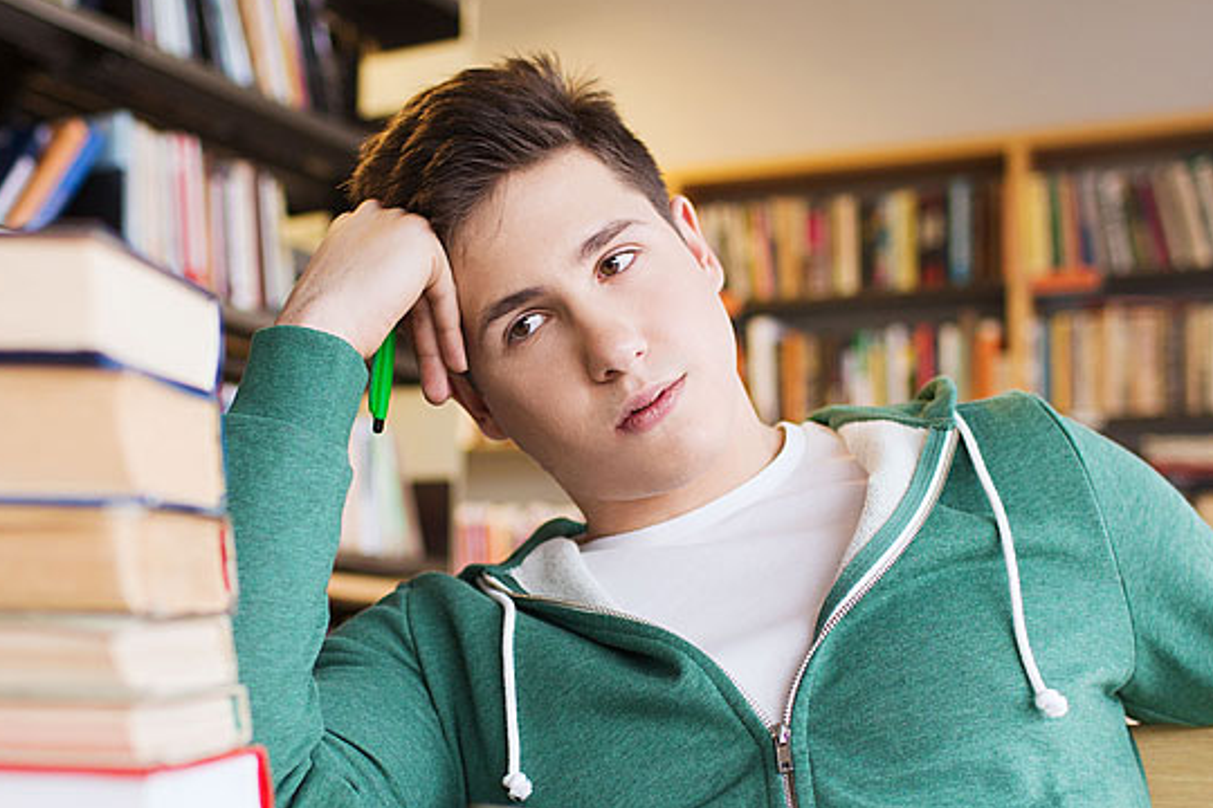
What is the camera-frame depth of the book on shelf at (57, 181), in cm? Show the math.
Edges: (87, 120), (24, 230)
Actual size across the line of sight ≈ 20.1 cm
Size in pixels = √((87 - 24)² + (230 - 120)²) = 127 px
Focal length ≈ 1610 px
Distance from the camera = focal length × actual size / size in pixels = 1610 × 20.1 / 127 = 254.8 cm
